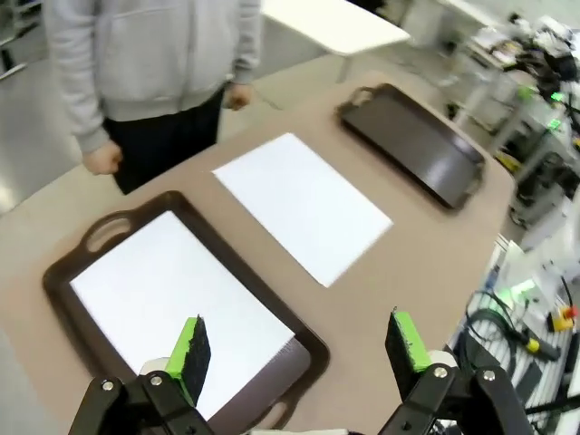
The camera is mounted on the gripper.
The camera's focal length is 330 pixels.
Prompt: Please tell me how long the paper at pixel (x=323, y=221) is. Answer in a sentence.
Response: Along its longest axis, the paper at pixel (x=323, y=221) measures 30.2 cm.

